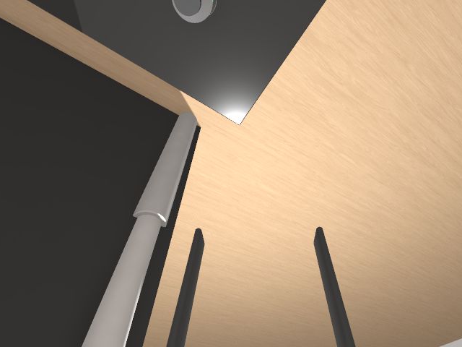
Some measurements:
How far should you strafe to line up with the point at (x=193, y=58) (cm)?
For the point at (x=193, y=58): 11.2 centimetres left.
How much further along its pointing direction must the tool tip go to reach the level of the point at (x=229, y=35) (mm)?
It's 384 millimetres.
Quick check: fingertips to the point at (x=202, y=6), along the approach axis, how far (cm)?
Roughly 27.7 centimetres.
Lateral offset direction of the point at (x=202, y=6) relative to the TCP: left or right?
Going by the photo, left.
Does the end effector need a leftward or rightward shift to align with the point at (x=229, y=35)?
Going by the photo, left.
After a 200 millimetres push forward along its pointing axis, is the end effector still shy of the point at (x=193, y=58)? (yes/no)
yes
